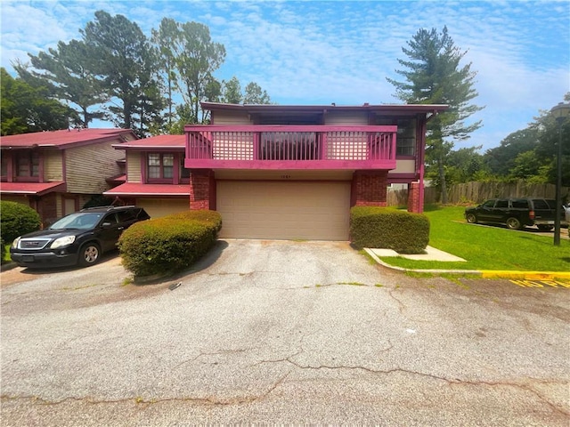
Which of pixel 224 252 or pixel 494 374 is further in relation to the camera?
pixel 224 252

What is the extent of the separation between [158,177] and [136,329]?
11.9 metres

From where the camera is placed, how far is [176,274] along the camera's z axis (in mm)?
6500

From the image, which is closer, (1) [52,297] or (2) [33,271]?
(1) [52,297]

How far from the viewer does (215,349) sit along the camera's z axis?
3289mm

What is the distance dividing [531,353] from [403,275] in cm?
282

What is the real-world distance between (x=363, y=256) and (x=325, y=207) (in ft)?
11.2

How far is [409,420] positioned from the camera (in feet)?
7.19

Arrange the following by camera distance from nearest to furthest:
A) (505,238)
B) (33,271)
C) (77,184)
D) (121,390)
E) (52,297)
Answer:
1. (121,390)
2. (52,297)
3. (33,271)
4. (505,238)
5. (77,184)

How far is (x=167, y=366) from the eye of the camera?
294cm

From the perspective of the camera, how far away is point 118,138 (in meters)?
19.0

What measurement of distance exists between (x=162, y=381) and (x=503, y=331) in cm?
425

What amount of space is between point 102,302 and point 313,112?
10129 mm

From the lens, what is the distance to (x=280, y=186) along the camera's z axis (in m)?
10.7

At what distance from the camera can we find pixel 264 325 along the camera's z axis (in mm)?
3902

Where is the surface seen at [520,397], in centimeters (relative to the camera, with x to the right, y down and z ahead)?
(213, 166, 247)

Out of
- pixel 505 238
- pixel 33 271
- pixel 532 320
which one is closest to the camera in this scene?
pixel 532 320

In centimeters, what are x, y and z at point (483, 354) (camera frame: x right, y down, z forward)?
(227, 162, 312)

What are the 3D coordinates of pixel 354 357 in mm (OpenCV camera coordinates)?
(778, 1622, 3074)

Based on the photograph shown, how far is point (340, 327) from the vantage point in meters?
3.77

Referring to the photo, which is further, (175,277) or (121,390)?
(175,277)

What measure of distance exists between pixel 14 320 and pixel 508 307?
807 cm

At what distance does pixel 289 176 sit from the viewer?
10.5 m
